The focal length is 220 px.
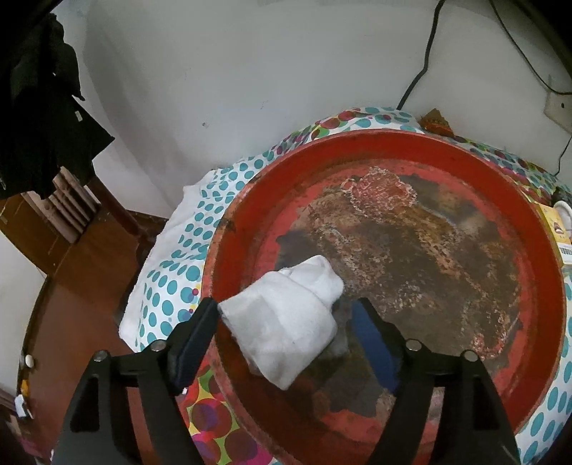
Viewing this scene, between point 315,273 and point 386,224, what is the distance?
9.7 cm

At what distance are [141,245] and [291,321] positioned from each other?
0.983 metres

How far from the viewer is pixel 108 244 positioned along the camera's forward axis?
1.317 m

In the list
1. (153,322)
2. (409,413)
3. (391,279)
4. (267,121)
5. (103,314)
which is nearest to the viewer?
(409,413)

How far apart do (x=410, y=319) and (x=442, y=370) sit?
3.53 inches

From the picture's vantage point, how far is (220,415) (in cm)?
11.9

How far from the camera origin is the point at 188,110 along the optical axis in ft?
1.472

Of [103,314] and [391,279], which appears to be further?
[103,314]

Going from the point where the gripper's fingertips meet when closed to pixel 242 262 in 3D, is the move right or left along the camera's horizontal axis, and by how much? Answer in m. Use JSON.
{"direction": "left", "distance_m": 0.036}

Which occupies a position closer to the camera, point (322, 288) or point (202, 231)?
point (322, 288)

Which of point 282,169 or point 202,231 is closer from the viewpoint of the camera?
point 282,169

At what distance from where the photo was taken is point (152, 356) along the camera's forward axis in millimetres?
63

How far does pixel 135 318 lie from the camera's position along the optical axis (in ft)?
1.110

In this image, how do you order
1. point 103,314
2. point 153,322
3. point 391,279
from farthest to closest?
point 103,314, point 153,322, point 391,279

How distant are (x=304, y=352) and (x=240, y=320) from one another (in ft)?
0.130

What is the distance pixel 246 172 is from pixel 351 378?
459mm

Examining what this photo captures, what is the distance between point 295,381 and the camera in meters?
0.128

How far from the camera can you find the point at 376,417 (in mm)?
100

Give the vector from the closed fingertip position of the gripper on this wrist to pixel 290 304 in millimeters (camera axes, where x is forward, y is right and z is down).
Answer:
(-15, 3, -2)

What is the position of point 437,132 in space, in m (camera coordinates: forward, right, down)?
(0.259, 0.245, -0.178)

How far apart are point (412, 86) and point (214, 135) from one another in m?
0.460

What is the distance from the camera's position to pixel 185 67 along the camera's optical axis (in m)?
0.337

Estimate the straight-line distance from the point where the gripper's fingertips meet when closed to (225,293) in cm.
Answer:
4.9

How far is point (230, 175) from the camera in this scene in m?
0.498

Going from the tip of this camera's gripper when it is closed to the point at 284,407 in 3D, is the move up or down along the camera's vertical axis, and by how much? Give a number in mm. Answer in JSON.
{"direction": "down", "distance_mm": 74}

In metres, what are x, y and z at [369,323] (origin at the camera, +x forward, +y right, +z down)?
(0.088, 0.037, 0.036)

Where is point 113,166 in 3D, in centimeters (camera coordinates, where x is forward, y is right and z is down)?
(85.0, -90.2, -40.5)
